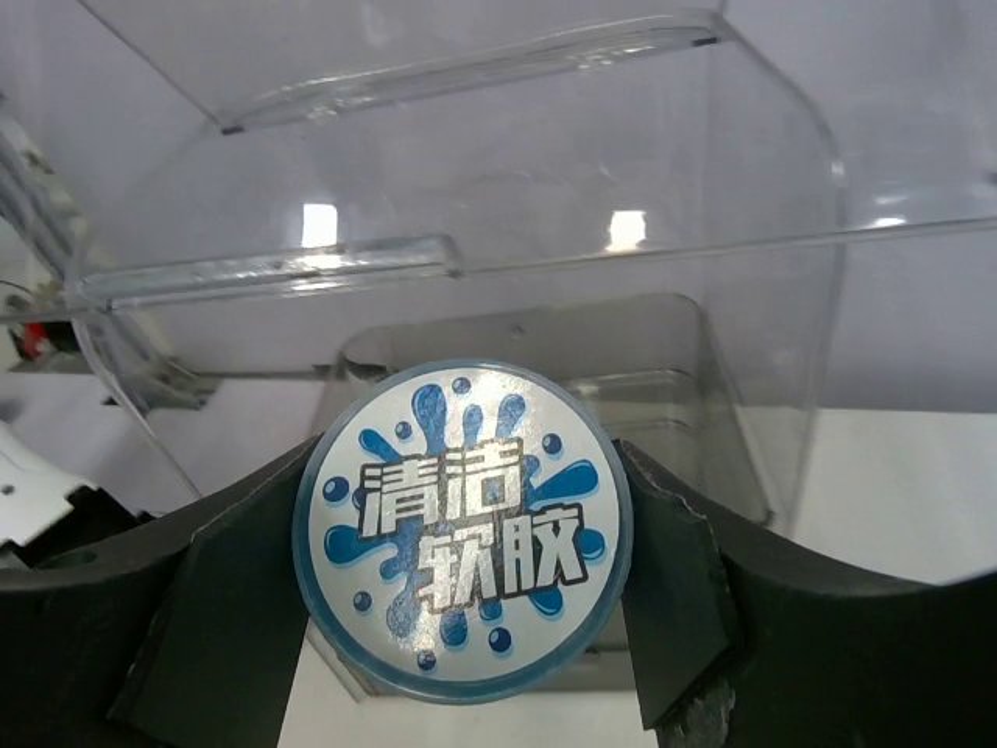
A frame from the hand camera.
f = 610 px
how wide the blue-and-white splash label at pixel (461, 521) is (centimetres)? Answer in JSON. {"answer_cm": 6.0}
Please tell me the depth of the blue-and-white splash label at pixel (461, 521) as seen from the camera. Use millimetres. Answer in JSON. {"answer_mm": 109}
